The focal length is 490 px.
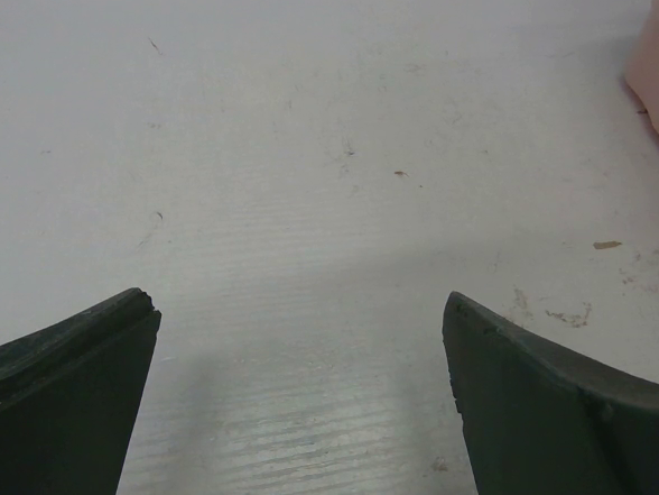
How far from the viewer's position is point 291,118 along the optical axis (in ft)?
0.82

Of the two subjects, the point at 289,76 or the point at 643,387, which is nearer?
the point at 643,387

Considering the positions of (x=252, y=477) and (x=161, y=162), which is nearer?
(x=252, y=477)

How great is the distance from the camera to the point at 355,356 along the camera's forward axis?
0.629 ft

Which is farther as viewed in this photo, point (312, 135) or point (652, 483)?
point (312, 135)

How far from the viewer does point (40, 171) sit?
0.23 meters

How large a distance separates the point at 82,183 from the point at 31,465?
17.5 cm

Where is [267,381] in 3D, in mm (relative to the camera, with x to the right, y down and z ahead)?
(-24, 51, 186)

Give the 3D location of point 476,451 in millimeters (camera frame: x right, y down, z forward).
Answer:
(37, 51, 122)

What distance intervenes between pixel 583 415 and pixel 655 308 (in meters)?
0.16

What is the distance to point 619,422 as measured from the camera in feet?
0.23

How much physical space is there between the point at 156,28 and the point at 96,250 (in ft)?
0.49

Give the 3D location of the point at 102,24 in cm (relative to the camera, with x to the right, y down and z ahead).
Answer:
(-13.5, -13.3, 28.1)

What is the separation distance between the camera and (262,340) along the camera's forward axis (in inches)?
7.61

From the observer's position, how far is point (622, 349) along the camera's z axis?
196mm

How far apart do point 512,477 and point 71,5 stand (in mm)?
335

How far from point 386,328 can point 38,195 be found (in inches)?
6.75

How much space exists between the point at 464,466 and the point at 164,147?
0.19 metres

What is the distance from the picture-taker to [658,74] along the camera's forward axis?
23.5 centimetres

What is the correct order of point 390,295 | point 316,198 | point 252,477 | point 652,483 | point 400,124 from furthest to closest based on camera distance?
point 400,124
point 316,198
point 390,295
point 252,477
point 652,483

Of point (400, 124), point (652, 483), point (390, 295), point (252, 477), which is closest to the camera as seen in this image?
point (652, 483)

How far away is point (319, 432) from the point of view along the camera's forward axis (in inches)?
6.99

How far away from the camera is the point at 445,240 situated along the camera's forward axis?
0.22 metres
